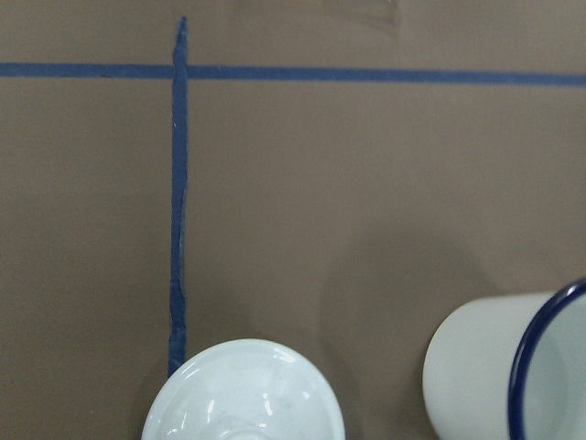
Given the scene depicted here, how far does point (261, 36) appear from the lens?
1.053ft

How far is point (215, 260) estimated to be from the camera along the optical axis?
0.279 meters

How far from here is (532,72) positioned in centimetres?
35.2

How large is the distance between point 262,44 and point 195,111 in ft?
0.245

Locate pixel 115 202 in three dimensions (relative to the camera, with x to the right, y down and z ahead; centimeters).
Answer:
(-11.5, -1.3, 27.7)

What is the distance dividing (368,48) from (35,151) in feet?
0.825

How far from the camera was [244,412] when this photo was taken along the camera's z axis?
250mm

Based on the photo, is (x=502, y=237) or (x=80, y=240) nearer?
(x=80, y=240)

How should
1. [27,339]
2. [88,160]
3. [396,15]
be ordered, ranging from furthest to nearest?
[396,15] → [88,160] → [27,339]

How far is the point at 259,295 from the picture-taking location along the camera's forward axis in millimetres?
279

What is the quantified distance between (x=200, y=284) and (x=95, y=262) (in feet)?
0.219

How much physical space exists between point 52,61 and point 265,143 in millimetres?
155

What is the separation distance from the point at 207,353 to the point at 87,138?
0.530ft

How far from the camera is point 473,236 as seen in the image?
314 millimetres

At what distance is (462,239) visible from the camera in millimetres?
312

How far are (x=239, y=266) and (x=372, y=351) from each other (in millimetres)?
105

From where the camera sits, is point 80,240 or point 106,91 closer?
point 80,240

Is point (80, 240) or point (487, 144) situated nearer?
point (80, 240)

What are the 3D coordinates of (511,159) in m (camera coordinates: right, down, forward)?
(0.171, -0.048, 0.332)

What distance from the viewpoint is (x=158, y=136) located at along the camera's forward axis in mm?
291

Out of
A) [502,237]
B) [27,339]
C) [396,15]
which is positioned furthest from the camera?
[396,15]

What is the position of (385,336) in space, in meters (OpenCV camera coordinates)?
(0.063, 0.078, 0.288)

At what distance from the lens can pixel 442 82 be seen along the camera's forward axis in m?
0.336
